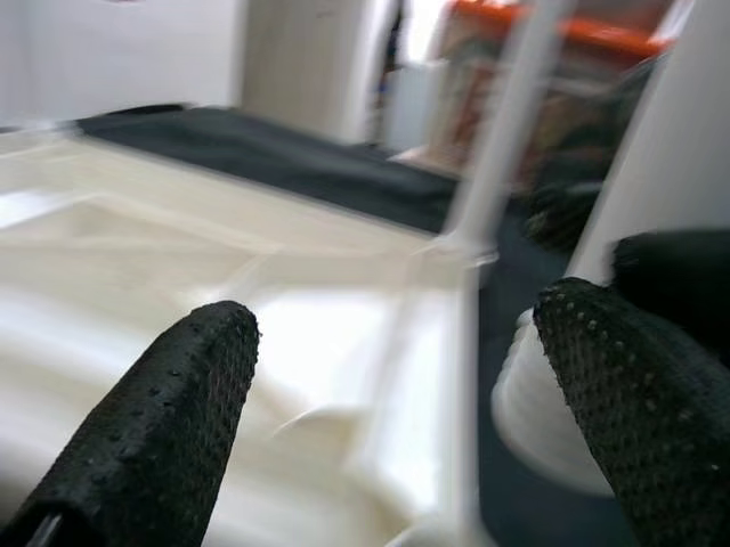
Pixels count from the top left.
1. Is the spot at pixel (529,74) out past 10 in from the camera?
Yes.
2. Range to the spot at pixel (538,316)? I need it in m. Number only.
0.099
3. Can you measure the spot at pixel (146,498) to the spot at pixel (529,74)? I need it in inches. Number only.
14.7
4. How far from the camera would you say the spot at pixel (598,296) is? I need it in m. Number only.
0.086
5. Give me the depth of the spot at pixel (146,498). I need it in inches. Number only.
2.2
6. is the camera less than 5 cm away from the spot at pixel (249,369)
No.
